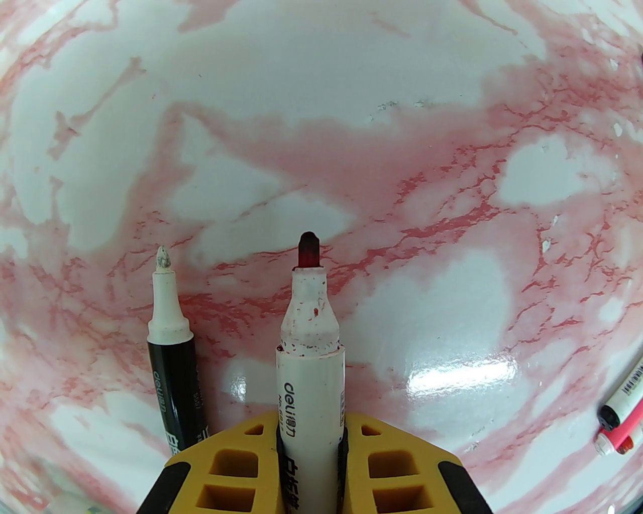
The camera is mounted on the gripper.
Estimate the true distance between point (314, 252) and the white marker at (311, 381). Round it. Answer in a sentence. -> My estimate is 3 cm.
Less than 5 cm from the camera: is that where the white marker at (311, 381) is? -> No.
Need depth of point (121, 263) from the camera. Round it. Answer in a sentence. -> Point (121, 263) sits about 10 cm away.
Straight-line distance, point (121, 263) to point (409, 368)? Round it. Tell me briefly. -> roughly 10 cm
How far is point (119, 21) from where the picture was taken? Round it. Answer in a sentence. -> Point (119, 21) sits about 9 cm away.
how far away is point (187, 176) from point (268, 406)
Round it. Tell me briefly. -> Just about 8 cm.
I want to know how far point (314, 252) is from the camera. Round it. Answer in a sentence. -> The camera is 7 cm from point (314, 252).
